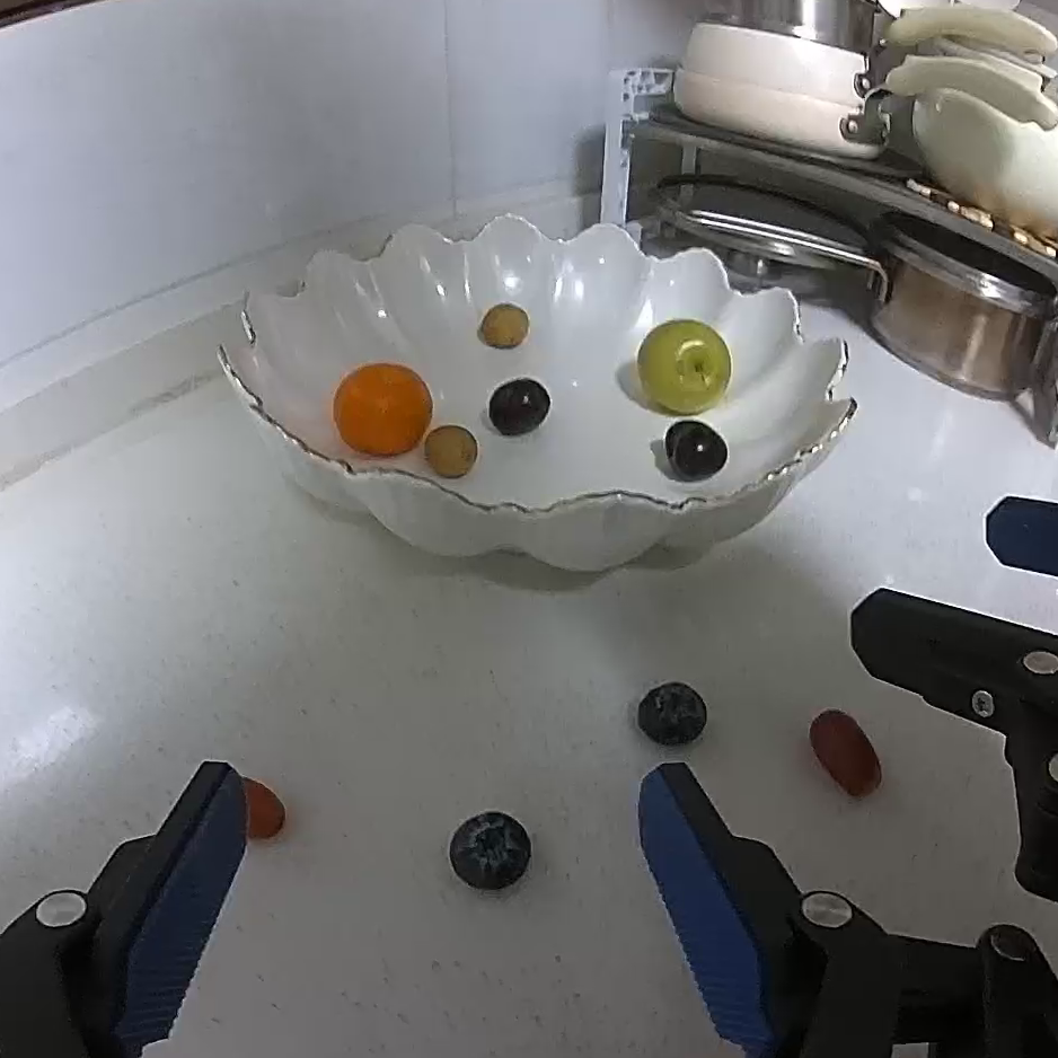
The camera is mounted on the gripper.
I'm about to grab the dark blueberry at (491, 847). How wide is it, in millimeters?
22 mm
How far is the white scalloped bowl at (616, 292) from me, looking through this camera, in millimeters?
377 mm
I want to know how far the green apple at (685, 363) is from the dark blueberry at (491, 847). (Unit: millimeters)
241 mm
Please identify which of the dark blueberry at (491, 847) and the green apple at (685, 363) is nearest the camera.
the dark blueberry
